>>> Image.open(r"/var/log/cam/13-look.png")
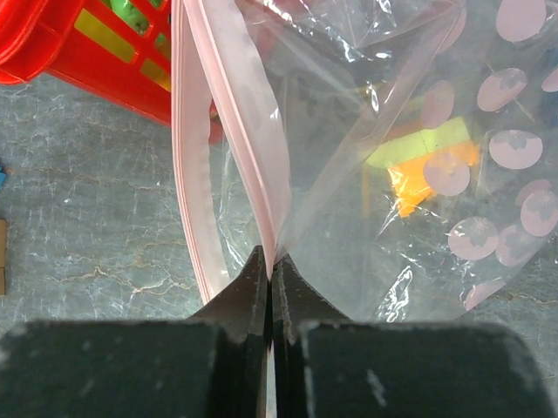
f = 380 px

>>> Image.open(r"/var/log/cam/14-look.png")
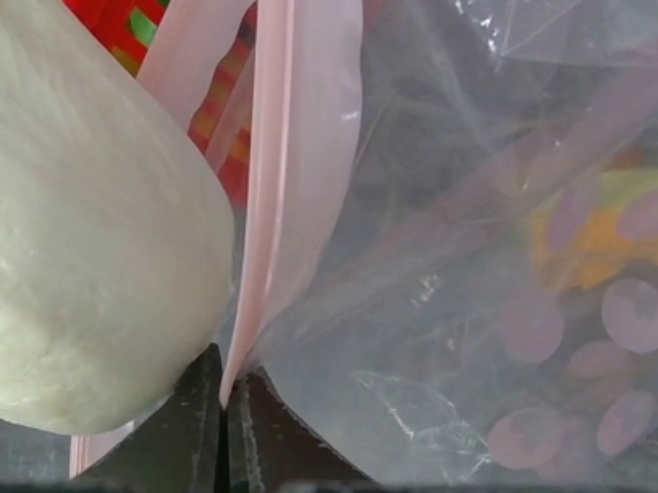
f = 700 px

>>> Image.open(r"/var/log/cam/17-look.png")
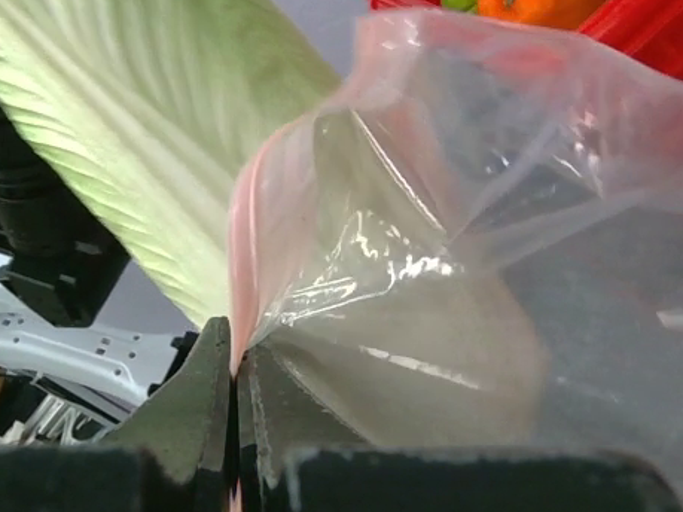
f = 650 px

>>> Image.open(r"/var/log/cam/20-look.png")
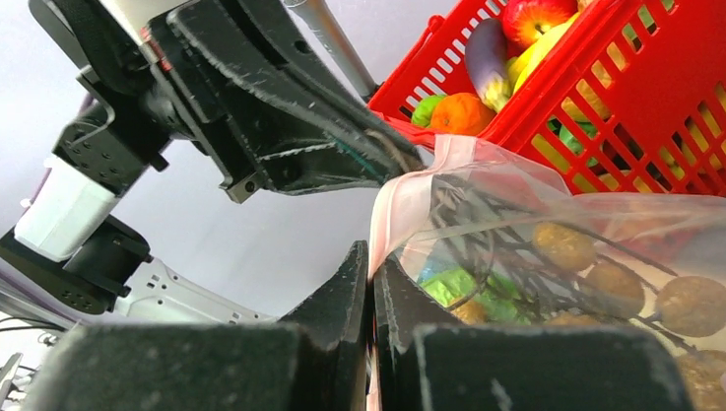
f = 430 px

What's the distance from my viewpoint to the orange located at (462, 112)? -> The depth is 42.6 centimetres.
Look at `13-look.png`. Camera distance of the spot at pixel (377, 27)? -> 30.0 centimetres or so.
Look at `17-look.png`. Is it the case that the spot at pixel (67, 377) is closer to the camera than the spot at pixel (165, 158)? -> Nope
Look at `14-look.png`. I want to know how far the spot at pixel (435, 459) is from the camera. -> Roughly 33.8 centimetres from the viewpoint.
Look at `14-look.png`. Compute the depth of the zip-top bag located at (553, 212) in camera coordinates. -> 32.5 centimetres from the camera.
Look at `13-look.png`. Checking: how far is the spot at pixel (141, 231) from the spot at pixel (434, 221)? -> Around 26.4 centimetres, point to point.
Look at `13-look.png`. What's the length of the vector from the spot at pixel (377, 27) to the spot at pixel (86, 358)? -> roughly 32.5 centimetres
